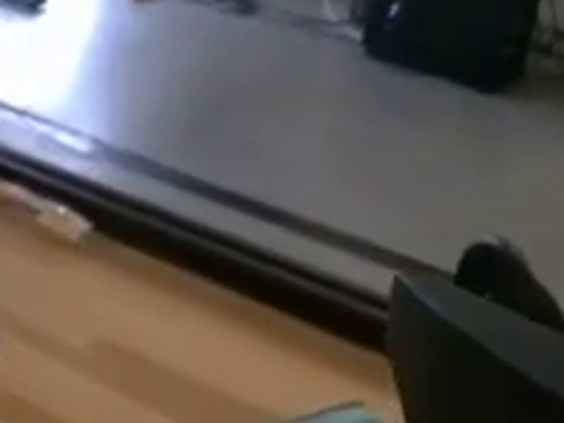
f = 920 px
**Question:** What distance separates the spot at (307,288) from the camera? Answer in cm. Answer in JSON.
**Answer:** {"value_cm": 47.2}

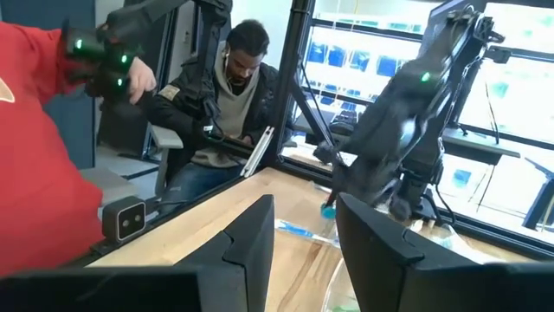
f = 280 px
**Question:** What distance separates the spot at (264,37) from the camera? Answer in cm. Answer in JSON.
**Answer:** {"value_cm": 120.6}

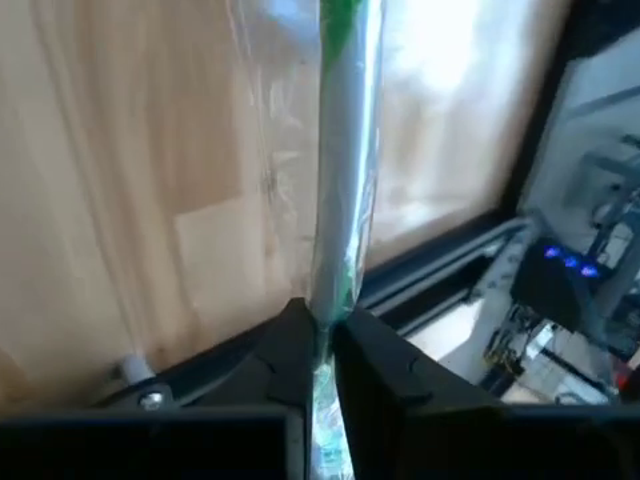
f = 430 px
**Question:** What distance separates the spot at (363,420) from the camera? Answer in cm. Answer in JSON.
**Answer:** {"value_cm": 7.4}

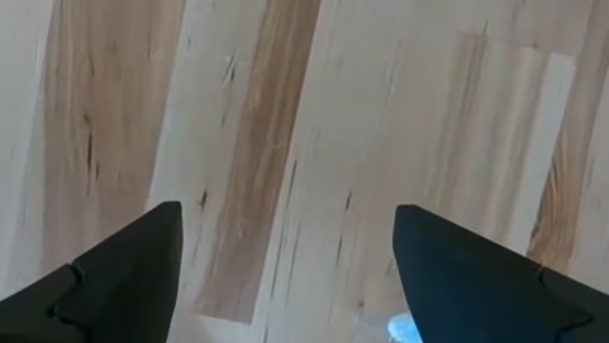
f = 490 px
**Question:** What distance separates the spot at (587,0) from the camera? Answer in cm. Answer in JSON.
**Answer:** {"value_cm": 16.8}

